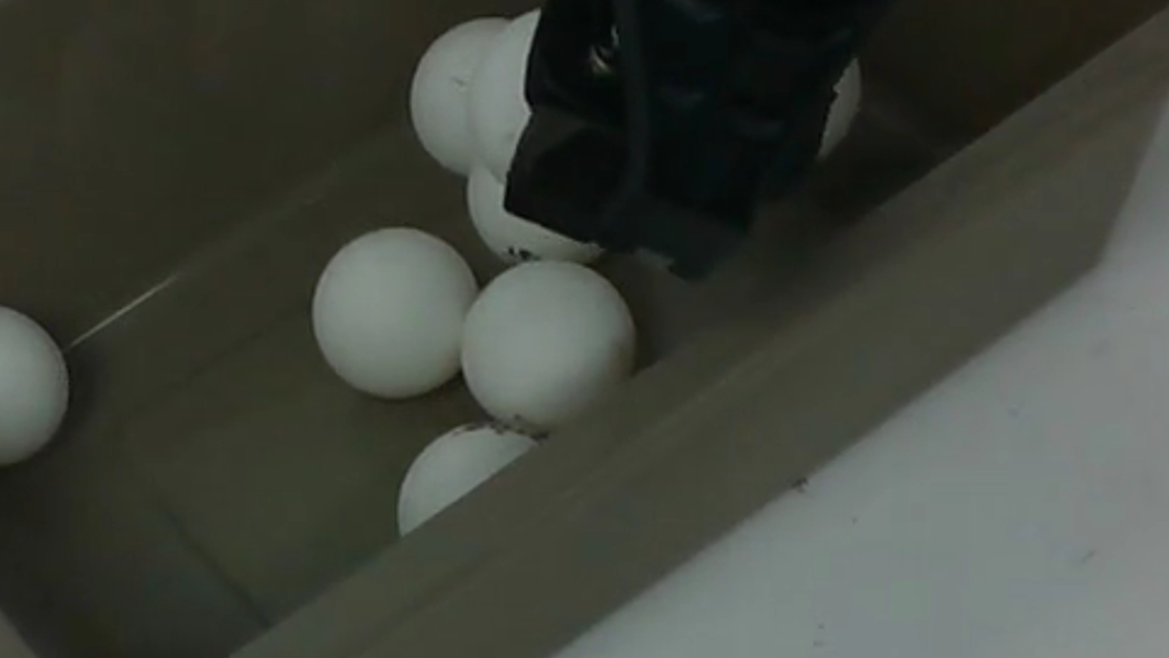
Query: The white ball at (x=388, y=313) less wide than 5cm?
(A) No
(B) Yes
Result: B
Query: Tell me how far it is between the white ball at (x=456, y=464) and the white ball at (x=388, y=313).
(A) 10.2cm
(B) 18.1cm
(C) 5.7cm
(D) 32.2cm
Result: C
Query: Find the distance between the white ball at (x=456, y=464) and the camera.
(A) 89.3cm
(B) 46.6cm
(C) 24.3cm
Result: B
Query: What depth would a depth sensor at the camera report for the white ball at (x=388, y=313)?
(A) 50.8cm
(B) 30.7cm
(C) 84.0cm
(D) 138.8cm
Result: A
